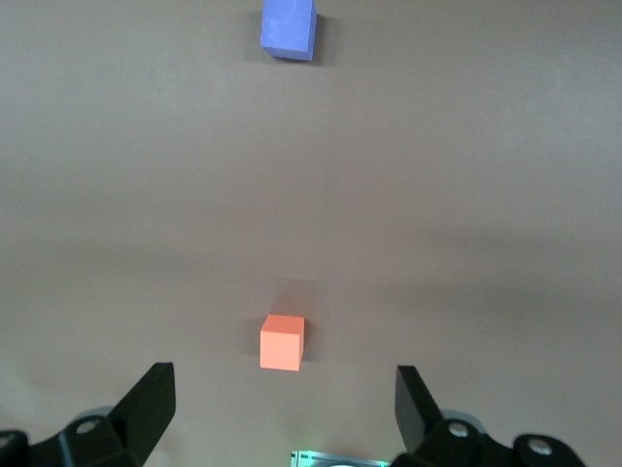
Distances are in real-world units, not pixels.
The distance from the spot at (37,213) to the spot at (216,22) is 42.2 cm.
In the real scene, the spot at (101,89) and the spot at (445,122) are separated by 50.4 cm, point to point.
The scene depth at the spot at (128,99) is 55.4 cm.
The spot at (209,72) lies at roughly 53.4 cm from the camera.
